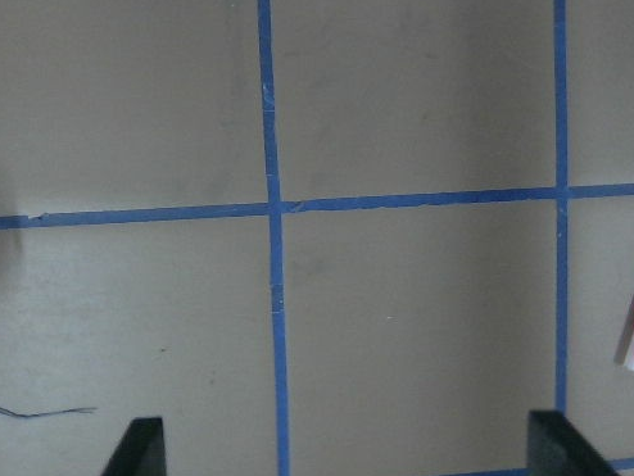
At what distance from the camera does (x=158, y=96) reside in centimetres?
44.1

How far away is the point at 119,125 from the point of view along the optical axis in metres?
0.441

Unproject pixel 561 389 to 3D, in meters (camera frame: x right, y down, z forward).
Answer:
(0.204, 0.126, 0.510)

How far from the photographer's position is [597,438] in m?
0.519

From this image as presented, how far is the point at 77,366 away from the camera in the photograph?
463 mm

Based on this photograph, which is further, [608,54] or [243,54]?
[608,54]

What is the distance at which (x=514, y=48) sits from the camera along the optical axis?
46.6 centimetres

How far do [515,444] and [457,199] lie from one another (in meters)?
0.213

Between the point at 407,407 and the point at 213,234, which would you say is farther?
the point at 407,407

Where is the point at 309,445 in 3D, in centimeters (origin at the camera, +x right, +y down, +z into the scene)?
(-0.6, 16.9, 49.2)

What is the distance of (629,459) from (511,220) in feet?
0.774

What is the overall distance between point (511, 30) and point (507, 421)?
318 millimetres

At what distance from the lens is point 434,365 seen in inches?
19.48

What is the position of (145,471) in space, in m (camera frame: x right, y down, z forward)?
(-0.037, 0.050, 0.129)

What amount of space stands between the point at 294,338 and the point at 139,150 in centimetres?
19.0

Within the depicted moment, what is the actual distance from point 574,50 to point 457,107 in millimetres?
104

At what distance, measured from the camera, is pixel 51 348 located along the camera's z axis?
0.458 m

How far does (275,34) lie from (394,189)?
0.495 feet

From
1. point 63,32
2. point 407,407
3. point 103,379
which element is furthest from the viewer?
point 407,407

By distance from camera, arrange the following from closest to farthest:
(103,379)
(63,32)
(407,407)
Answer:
1. (63,32)
2. (103,379)
3. (407,407)

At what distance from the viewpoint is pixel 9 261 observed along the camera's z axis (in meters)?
0.446

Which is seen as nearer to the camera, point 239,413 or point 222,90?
point 222,90

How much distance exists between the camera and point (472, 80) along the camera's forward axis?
46.6 centimetres
